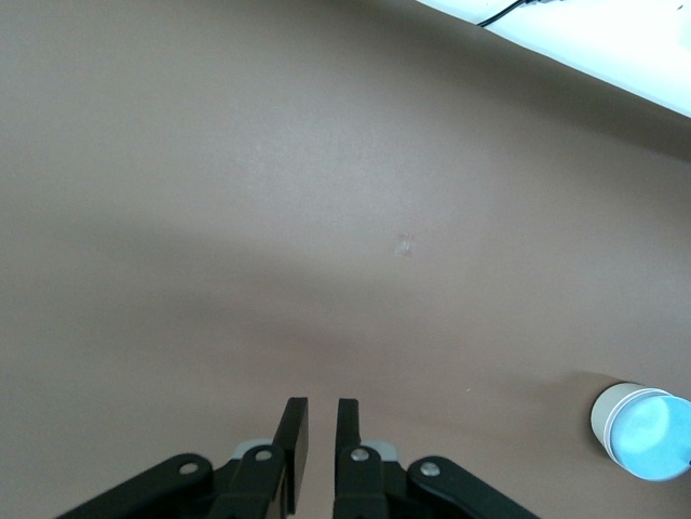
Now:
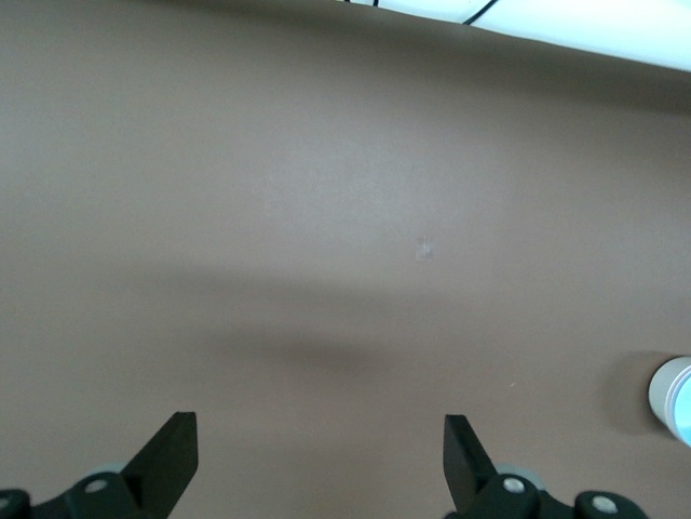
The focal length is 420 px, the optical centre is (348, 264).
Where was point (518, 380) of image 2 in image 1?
[474, 386]
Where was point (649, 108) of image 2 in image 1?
[637, 143]
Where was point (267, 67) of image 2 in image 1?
[271, 32]
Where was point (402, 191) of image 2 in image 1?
[390, 185]
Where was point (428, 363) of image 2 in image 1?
[390, 360]
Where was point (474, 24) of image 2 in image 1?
[488, 27]
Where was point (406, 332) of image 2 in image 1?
[373, 326]
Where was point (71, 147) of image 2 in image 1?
[43, 79]
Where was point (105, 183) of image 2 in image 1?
[77, 125]
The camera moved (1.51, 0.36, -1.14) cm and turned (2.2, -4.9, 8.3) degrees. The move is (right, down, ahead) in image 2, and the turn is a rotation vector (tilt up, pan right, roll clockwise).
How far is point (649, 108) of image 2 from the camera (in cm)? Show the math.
Match in image 1: (637, 143)
Lens distortion: small
Without the rotation = (637, 143) rotated by (-2.2, 4.9, -8.3) degrees = (668, 108)
Shift in x = 668 - 649 = 19 px
Pixels from centre = 668 - 348 = 320 px
Depth = (focal length * move right - pixels from centre * move ahead) / shift = (420 * 1.51 - 320 * (-1.14)) / 19 = (634.2 - (-364.8)) / 19 = 999 / 19 = 52.6 cm
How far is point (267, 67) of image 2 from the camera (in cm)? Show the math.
Match in image 1: (271, 32)
Lens distortion: small
Without the rotation = (271, 32) rotated by (-2.2, 4.9, -8.3) degrees = (278, 66)
Shift in x = 278 - 267 = 11 px
Pixels from centre = 278 - 348 = -70 px
Depth = (focal length * move right - pixels from centre * move ahead) / shift = (420 * 1.51 - (-70) * (-1.14)) / 11 = (634.2 - 79.8) / 11 = 554.4 / 11 = 50.4 cm
